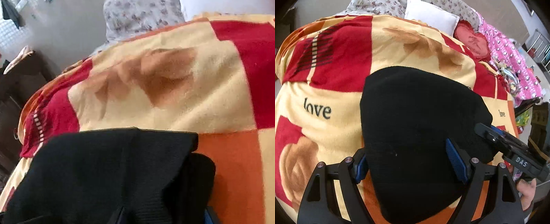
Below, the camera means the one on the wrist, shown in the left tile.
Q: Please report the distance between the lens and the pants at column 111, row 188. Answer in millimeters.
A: around 121 millimeters
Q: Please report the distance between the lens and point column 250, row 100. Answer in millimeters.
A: around 150 millimeters
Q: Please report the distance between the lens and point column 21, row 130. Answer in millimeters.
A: around 565 millimeters
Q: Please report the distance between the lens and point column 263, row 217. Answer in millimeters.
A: around 94 millimeters
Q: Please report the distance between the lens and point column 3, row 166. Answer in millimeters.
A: around 1731 millimeters
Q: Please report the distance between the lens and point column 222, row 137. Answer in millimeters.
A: around 155 millimeters
